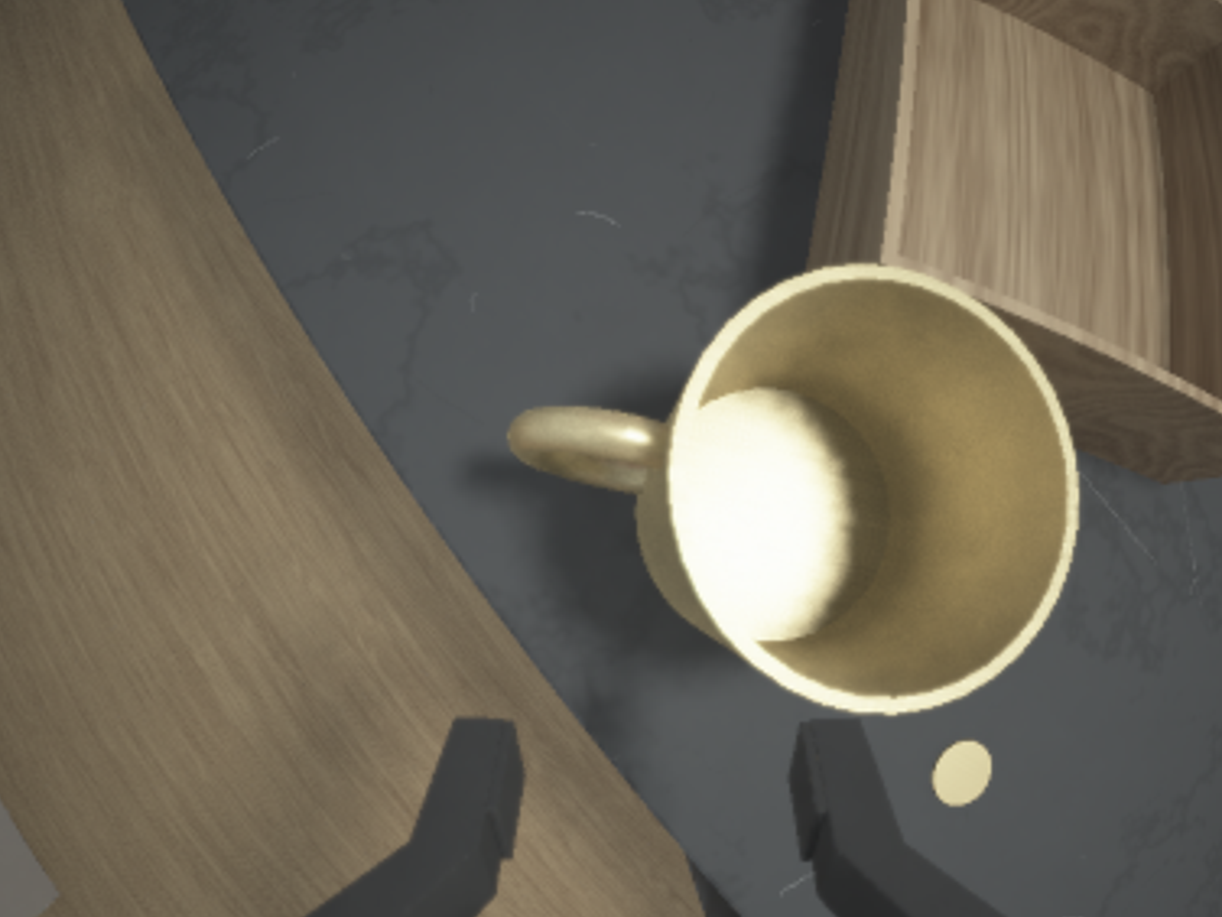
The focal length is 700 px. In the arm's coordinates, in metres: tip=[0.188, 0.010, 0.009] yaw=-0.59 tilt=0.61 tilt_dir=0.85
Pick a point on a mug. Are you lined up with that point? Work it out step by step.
Mug: at (846, 489)
Going straight down, the gripper lands at: (627, 662)
Error right in the picture ≈ 0.074 m
Error up in the picture ≈ 0.059 m
Picture right, in the arm's axes = (cos(yaw), sin(yaw)) = (cos(-0.59), sin(-0.59)) = (0.831, -0.556)
Picture up, in the arm's axes = (-sin(yaw), cos(yaw)) = (0.556, 0.831)
Move = error right × picture right + error up × picture up = 0.074 × (0.831, -0.556) + 0.059 × (0.556, 0.831) = (0.094, 0.008) m
Goal = tip + move = (0.188, 0.010) + (0.094, 0.008) = (0.282, 0.018) m
Distance to move = √(0.094² + 0.008²) = 0.094 m
Lined up (within 0.02 m)? 0.094 ≥ 0.02, so no
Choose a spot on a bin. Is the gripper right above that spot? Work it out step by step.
Bin: at (1074, 167)
Going straight down, the gripper lands at: (627, 662)
Error right in the picture ≈ 0.198 m
Error up in the picture ≈ 0.213 m
Picture right, in the arm's axes = (cos(yaw), sin(yaw)) = (cos(-0.59), sin(-0.59)) = (0.831, -0.556)
Picture up, in the arm's axes = (-sin(yaw), cos(yaw)) = (0.556, 0.831)
Move = error right × picture right + error up × picture up = 0.198 × (0.831, -0.556) + 0.213 × (0.556, 0.831) = (0.283, 0.067) m
Goal = tip + move = (0.188, 0.010) + (0.283, 0.067) = (0.471, 0.077) m
Distance to move = √(0.283² + 0.067²) = 0.291 m
Lined up (within 0.02 m)? 0.291 ≥ 0.02, so no
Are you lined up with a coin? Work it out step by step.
Coin: at (960, 772)
Going straight down, the gripper lands at: (627, 662)
Error right in the picture ≈ 0.125 m
Error up in the picture ≈ -0.045 m
Picture right, in the arm's axes = (cos(yaw), sin(yaw)) = (cos(-0.59), sin(-0.59)) = (0.831, -0.556)
Picture up, in the arm's axes = (-sin(yaw), cos(yaw)) = (0.556, 0.831)
Move = error right × picture right + error up × picture up = 0.125 × (0.831, -0.556) + (-0.045) × (0.556, 0.831) = (0.079, -0.107) m
Goal = tip + move = (0.188, 0.010) + (0.079, -0.107) = (0.267, -0.097) m
Distance to move = √(0.079² + (-0.107)²) = 0.133 m
Lined up (within 0.02 m)? 0.133 ≥ 0.02, so no
